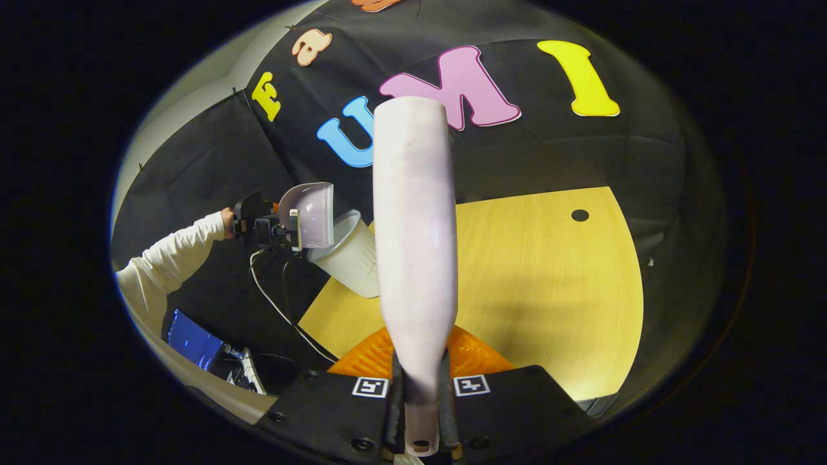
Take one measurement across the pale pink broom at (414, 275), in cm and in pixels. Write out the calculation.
True size ≈ 3.6 cm
Endpoints: (378, 277), (457, 274)
Size in pixels = √((457 − 378)² + (277 − 274)²) = 79 px
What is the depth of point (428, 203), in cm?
8.5
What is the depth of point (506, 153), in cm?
59.1
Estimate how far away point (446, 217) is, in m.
0.09
